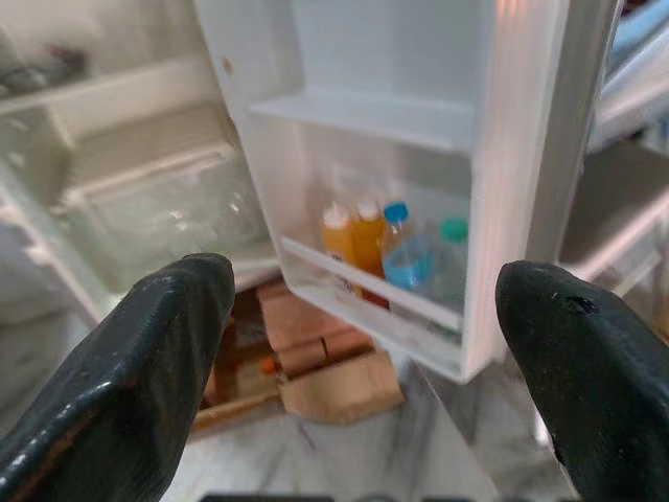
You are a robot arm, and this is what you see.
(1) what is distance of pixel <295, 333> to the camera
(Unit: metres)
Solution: 0.864 metres.
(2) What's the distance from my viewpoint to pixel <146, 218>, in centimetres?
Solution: 80.8 centimetres.
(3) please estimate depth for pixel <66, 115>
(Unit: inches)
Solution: 34.8 inches.
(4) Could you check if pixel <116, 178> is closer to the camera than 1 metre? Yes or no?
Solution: Yes.
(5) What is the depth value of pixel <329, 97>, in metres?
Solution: 0.520 metres.
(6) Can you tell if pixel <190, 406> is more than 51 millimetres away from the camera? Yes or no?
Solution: Yes.
